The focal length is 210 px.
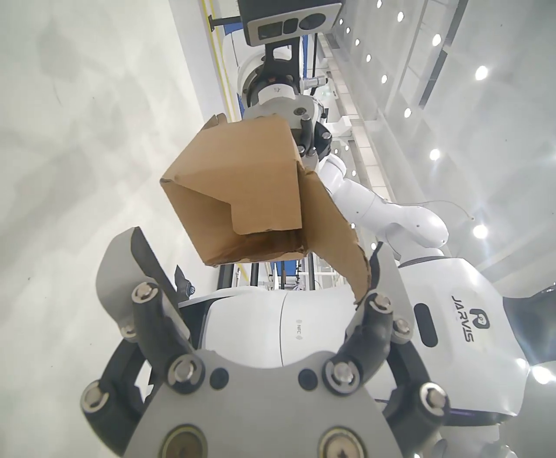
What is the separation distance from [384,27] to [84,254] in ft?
26.370

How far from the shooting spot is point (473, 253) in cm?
380.3

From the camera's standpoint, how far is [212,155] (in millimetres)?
127

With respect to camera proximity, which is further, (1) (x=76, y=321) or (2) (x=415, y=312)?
(2) (x=415, y=312)

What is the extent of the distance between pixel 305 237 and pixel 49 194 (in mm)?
226

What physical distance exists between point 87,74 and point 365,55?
840.9cm

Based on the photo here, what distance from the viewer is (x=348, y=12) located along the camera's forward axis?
589.7 centimetres

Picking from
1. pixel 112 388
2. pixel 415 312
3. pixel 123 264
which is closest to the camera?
pixel 112 388

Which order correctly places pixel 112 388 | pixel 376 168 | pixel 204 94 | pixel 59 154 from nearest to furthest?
1. pixel 112 388
2. pixel 59 154
3. pixel 204 94
4. pixel 376 168

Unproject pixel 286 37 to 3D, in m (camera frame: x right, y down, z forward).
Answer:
(0.015, -0.142, 0.143)

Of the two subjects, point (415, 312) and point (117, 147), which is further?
point (415, 312)

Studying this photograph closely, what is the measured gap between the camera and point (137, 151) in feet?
0.953

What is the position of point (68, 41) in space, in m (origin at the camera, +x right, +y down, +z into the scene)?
(-0.192, -0.187, 0.175)

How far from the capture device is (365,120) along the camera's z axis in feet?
20.407

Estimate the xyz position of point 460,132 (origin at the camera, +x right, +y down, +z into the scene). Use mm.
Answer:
(3806, -1969, 3794)

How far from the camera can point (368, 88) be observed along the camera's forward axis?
6115 mm

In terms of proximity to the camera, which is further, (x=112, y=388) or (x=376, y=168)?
(x=376, y=168)

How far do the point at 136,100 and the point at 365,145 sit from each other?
709.5cm

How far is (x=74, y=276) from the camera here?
196 millimetres

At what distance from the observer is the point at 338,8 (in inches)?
4.67

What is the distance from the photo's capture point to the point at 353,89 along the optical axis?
20.683 feet

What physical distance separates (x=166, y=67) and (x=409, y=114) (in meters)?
6.435

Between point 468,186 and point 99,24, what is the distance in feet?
17.909
